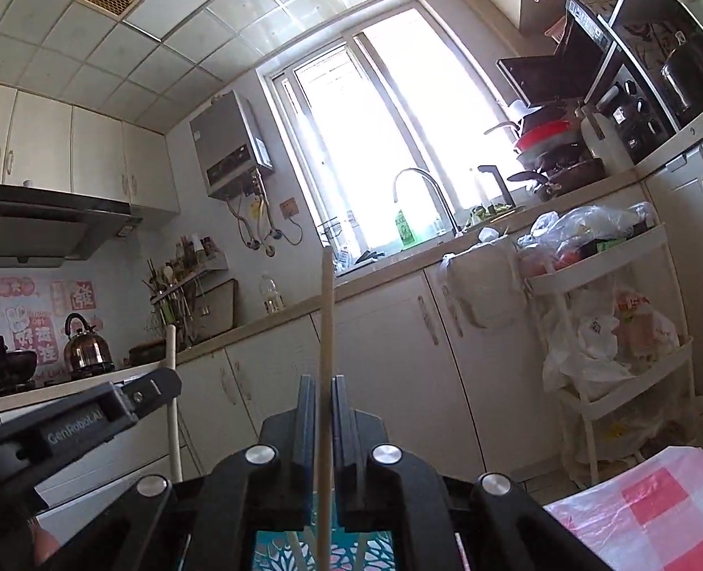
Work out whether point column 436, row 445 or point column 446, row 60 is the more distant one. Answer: point column 446, row 60
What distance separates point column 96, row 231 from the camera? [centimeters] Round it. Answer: 140 centimeters
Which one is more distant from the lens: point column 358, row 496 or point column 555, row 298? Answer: point column 555, row 298
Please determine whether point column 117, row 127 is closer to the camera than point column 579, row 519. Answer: no
